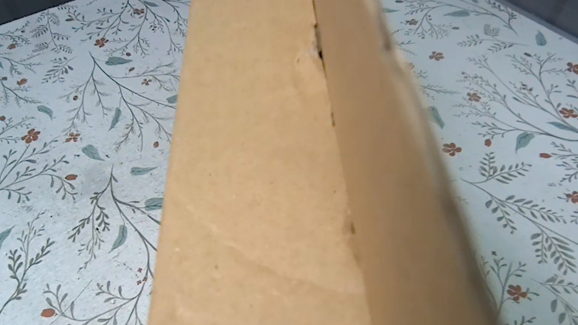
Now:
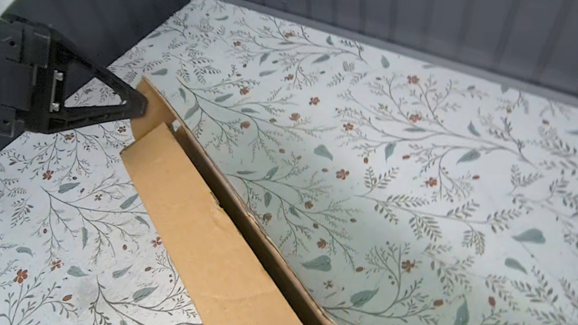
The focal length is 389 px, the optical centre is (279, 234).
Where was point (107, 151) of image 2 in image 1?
[174, 37]
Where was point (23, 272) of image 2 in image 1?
[35, 133]
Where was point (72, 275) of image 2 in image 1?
[85, 155]
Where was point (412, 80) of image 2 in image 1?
[573, 69]
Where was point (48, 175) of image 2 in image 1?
[101, 42]
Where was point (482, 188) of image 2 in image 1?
out of view
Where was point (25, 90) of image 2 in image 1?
moved
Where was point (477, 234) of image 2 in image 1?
out of view
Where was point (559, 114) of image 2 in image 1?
out of view
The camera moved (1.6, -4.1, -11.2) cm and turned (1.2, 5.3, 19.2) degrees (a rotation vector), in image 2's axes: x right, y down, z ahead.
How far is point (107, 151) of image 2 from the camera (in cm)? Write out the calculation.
Match in image 1: (174, 37)
Lens distortion: small, but non-square pixels can throw off triangulation
Estimated depth ≈ 59.4 cm
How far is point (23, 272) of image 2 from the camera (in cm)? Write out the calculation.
Match in image 1: (35, 133)
Lens distortion: small, but non-square pixels can throw off triangulation
Estimated depth ≈ 49.5 cm
